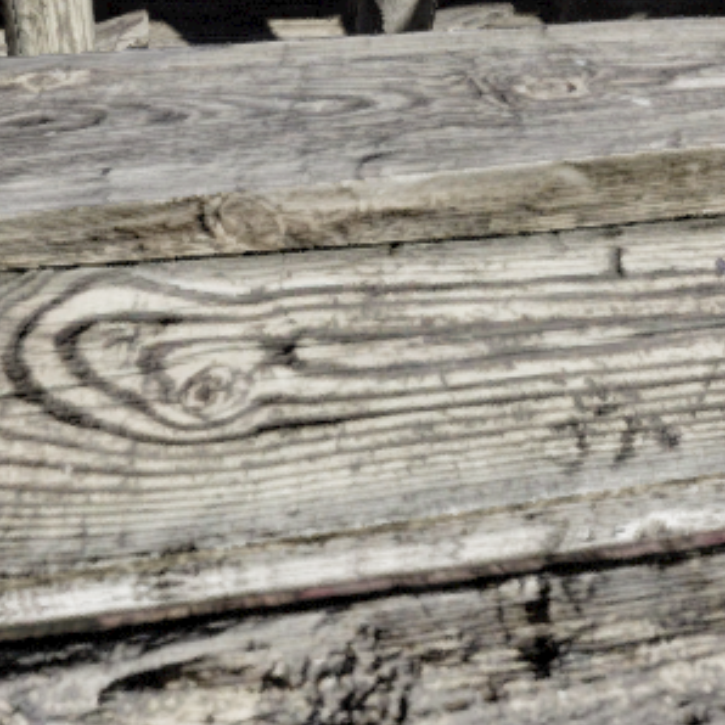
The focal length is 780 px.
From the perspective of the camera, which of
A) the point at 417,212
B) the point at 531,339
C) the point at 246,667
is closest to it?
the point at 246,667

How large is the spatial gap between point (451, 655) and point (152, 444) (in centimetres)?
34

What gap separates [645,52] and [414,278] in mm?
629

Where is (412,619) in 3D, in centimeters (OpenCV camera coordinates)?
(4, 22, 76)

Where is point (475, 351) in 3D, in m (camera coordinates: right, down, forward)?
(0.13, -0.02, 0.94)

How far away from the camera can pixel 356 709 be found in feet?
2.34

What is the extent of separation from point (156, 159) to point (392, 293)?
35cm

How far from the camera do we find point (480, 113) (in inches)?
43.0

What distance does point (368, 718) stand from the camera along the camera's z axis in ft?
2.32

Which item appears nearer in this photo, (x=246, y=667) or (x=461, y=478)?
(x=246, y=667)

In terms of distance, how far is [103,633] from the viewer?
0.73 m

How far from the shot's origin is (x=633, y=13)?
26.6ft

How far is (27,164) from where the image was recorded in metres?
0.94

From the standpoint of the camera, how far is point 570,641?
0.76 metres

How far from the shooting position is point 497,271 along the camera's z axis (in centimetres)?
103

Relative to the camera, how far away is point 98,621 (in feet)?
2.40

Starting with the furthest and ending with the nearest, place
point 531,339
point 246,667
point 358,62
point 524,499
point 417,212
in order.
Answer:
1. point 358,62
2. point 417,212
3. point 531,339
4. point 524,499
5. point 246,667

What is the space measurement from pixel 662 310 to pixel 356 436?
0.45 metres

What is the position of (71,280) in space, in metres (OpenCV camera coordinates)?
(-0.36, -0.10, 0.94)

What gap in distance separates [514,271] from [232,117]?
441 millimetres

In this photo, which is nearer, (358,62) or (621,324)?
(621,324)

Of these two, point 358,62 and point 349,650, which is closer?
point 349,650

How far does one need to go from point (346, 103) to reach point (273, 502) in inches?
23.2
